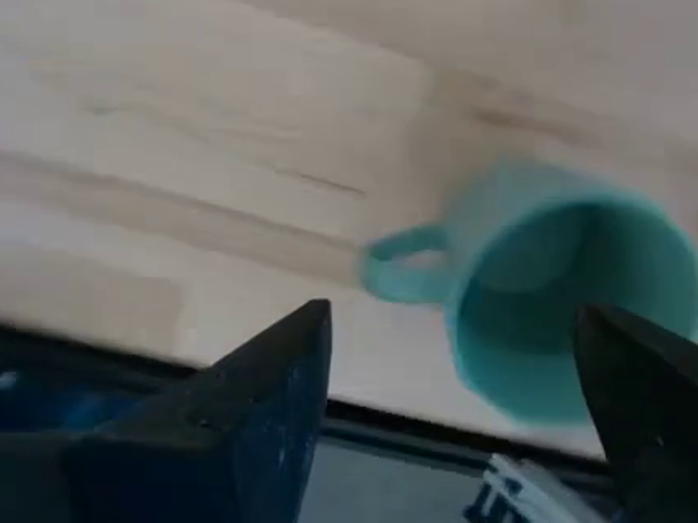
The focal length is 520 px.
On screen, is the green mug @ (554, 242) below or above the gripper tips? above
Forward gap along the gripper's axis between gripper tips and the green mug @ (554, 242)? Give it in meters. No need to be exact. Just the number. 0.13
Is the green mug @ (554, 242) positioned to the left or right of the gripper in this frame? right
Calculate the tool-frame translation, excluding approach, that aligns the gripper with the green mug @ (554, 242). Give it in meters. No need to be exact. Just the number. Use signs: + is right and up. 0.06, -0.04
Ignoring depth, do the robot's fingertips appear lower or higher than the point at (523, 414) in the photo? higher
